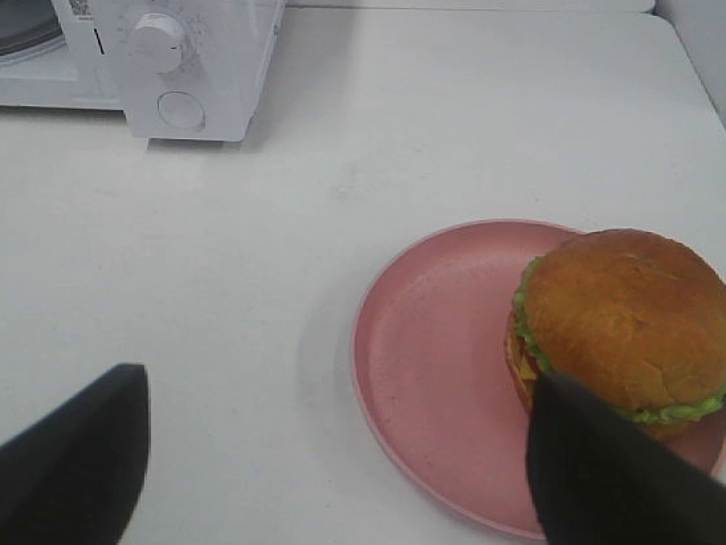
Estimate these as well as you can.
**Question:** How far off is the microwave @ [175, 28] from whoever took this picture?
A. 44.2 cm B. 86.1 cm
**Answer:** A. 44.2 cm

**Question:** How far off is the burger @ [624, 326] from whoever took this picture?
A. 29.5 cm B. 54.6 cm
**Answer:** A. 29.5 cm

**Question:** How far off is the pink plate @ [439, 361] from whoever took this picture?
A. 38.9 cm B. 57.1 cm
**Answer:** A. 38.9 cm

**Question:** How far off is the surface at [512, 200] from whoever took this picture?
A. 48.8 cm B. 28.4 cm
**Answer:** A. 48.8 cm

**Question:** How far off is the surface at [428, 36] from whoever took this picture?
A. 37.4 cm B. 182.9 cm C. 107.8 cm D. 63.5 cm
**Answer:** D. 63.5 cm

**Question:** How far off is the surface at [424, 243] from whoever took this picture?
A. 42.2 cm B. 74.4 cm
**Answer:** A. 42.2 cm

